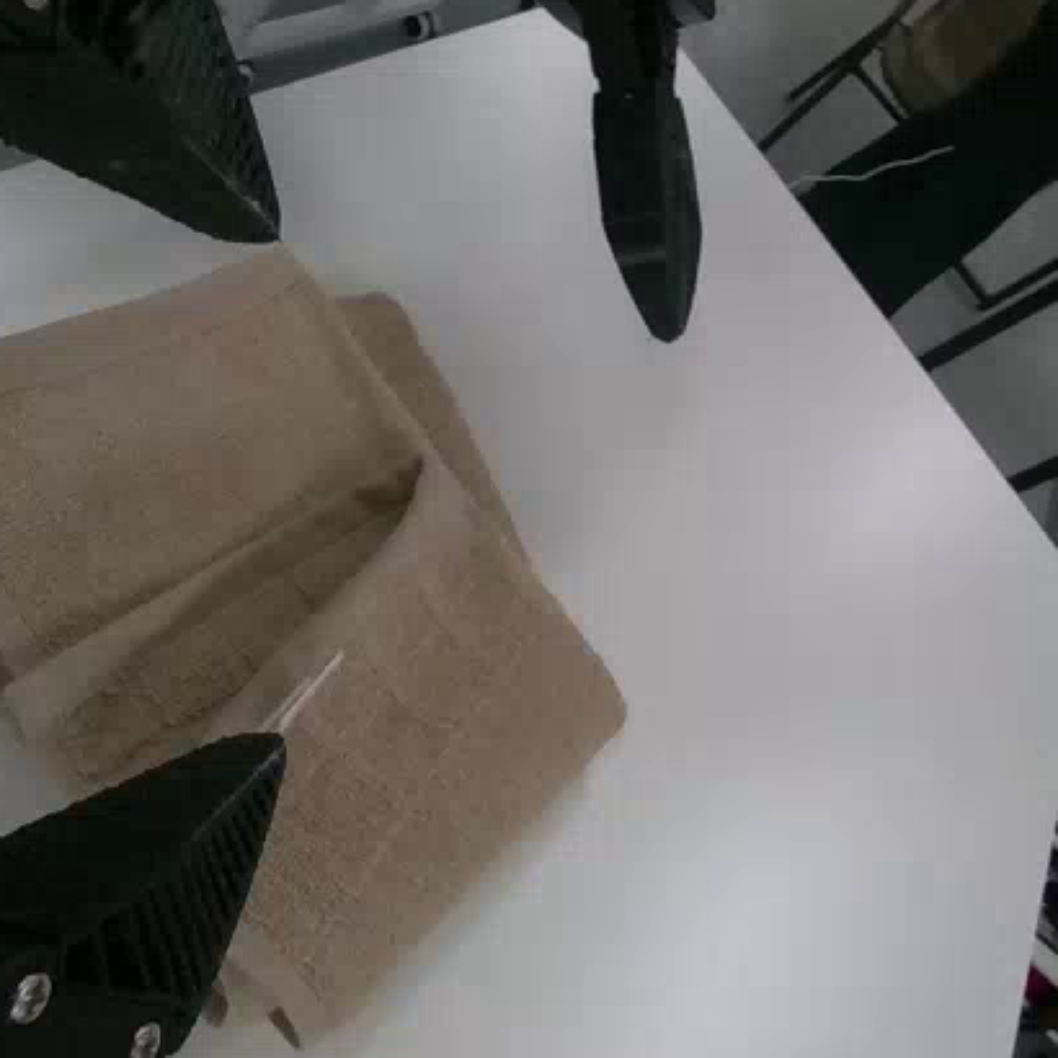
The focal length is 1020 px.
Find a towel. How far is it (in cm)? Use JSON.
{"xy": [187, 509], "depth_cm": 33.6}
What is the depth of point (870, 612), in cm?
60.1
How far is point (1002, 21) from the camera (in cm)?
235.0
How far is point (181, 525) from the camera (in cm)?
33.2
